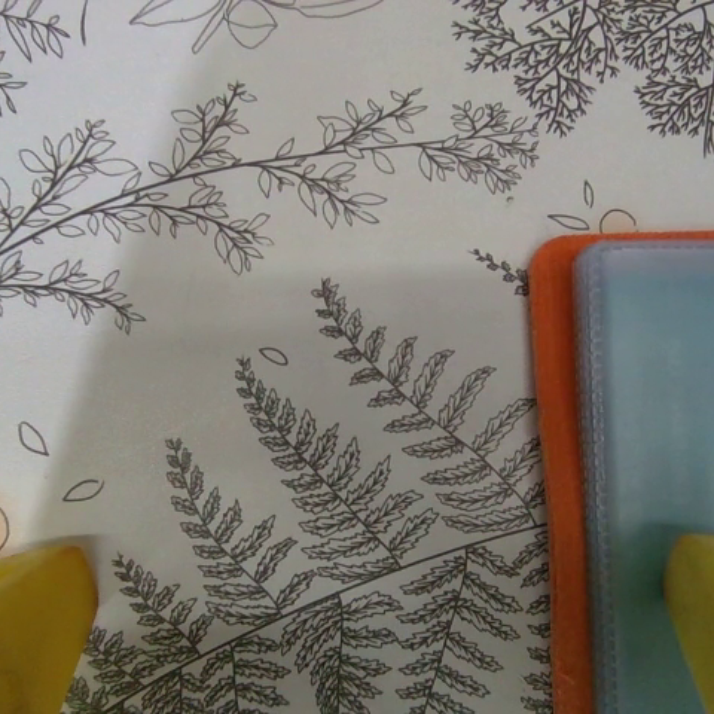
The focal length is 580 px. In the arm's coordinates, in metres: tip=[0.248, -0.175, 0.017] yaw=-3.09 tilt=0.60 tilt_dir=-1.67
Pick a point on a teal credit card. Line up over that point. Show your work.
Teal credit card: at (708, 338)
Going straight down, the gripper lands at: (372, 563)
Offset right in the picture ≈ 0.055 m
Offset up in the picture ≈ 0.037 m
Picture right, in the arm's axes = (cos(yaw), sin(yaw)) = (cos(-3.09), sin(-3.09)) = (-0.999, -0.052)
Picture up, in the arm's axes = (-sin(yaw), cos(yaw)) = (0.052, -0.999)
Move = offset right * picture right + offset up * picture up = 0.055 * (-0.999, -0.052) + 0.037 * (0.052, -0.999) = (-0.053, -0.040) m
Target = tip + move = (0.248, -0.175) + (-0.053, -0.040) = (0.195, -0.215) m
Distance to move = sqrt((-0.053)^2 + (-0.040)^2) = 0.066 m
Already lined up (within 0.02 m)? 0.066 >= 0.02, so no
